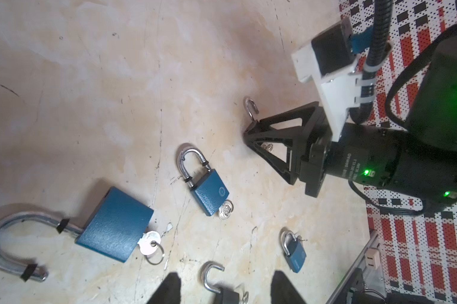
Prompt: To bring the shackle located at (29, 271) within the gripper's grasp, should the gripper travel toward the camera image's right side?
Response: no

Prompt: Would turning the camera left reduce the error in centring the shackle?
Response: yes

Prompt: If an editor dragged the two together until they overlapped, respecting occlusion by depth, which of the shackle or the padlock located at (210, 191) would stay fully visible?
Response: the shackle

